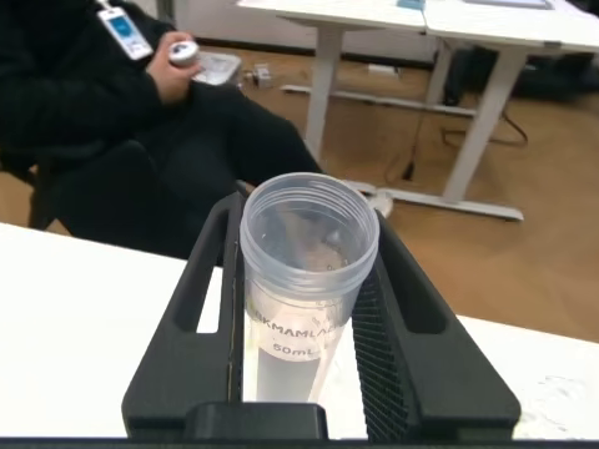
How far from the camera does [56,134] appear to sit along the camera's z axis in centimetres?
60.6

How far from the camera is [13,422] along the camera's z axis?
30.1 cm

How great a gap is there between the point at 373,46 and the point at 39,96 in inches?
109.53

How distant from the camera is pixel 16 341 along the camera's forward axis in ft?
1.155

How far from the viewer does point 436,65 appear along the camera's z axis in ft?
7.584

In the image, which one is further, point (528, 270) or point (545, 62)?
point (545, 62)

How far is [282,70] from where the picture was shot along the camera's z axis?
9.207ft

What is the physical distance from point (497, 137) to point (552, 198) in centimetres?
52.3

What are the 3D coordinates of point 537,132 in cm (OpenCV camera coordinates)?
(130.3, -50.5, 235.2)

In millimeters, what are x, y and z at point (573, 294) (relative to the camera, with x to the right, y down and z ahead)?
(930, 241, 1461)

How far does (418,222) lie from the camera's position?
167.4cm

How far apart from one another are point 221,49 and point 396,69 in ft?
4.236

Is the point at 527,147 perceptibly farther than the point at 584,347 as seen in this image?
Yes

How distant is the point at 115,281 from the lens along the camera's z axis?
414 millimetres

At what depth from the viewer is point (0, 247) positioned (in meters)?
0.433

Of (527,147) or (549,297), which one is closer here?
(549,297)

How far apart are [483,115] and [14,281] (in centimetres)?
148.5

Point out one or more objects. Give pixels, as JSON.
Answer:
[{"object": "clear test tube", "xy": [308, 270]}]
